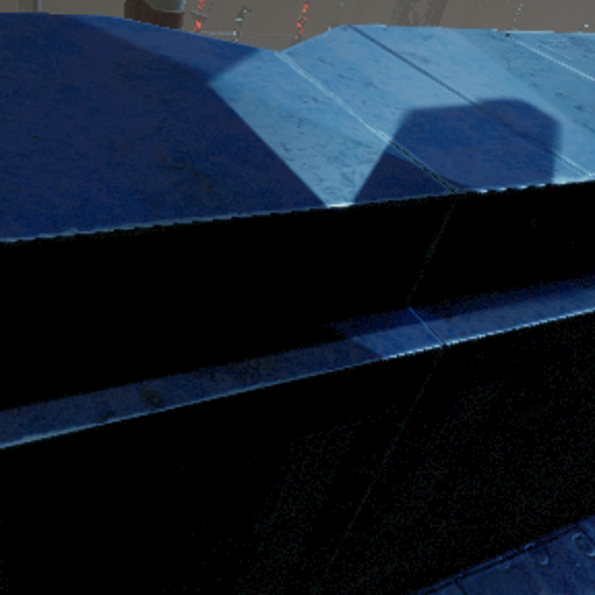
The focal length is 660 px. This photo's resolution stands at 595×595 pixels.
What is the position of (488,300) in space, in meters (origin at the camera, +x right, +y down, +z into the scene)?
(0.52, -0.01, 1.98)

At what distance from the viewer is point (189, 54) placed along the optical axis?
195 cm

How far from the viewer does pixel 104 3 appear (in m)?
40.6

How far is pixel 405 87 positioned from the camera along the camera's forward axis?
2.15m

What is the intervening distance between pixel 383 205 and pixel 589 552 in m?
2.75

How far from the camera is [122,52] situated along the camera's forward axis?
1.84m

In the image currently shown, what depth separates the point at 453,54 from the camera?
101 inches

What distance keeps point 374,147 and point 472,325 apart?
542 millimetres

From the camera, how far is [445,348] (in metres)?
1.77

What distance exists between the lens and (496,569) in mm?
3325

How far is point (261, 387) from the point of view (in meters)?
1.48

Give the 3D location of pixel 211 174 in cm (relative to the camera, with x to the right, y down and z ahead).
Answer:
(-19, -28, 142)

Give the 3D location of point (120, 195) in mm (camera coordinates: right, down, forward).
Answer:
(-355, -208, 1266)

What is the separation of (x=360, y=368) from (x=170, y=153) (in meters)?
0.68

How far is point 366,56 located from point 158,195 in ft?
4.32

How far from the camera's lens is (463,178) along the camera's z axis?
1711 millimetres

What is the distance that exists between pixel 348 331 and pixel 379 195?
1.20 ft
